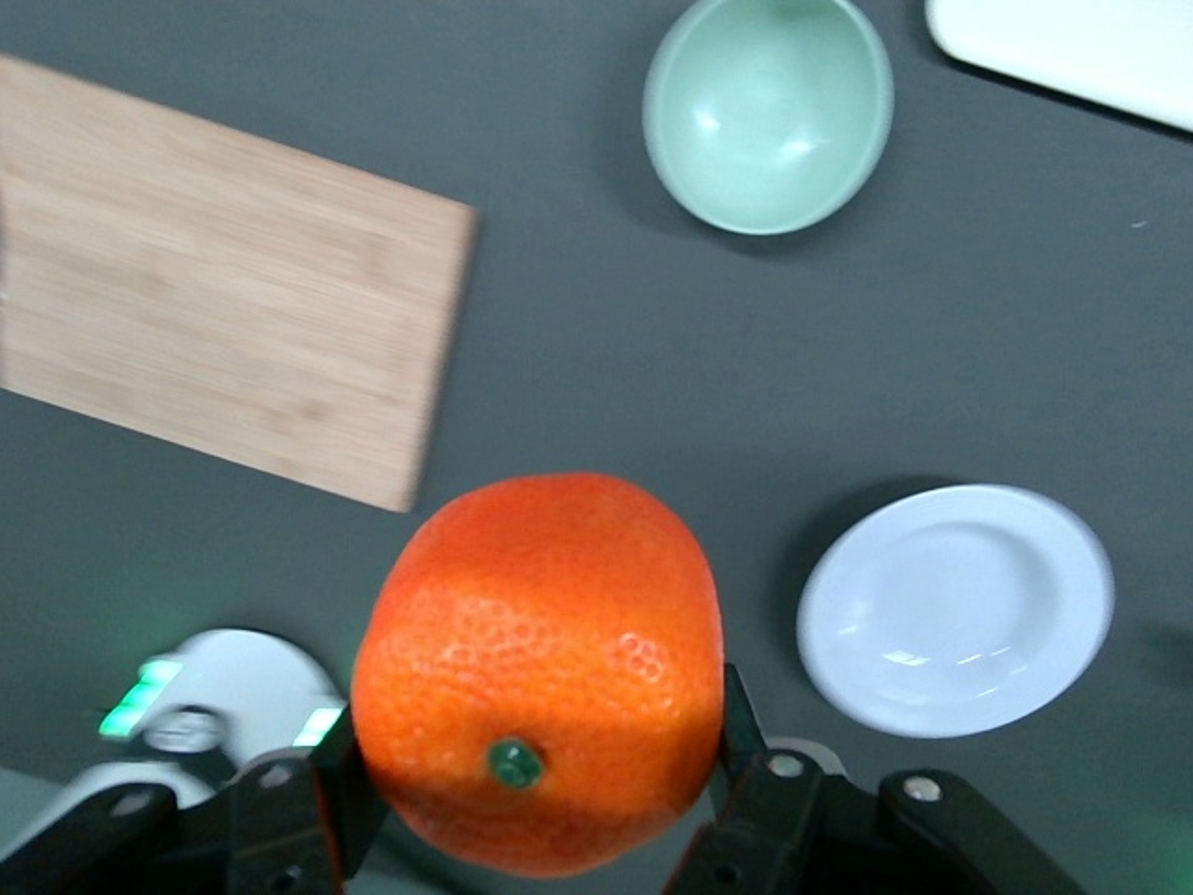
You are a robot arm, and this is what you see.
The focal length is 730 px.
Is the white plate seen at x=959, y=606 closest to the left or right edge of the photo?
right

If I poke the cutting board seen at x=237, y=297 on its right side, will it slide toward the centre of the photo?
no

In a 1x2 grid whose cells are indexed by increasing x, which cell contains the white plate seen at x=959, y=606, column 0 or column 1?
column 1

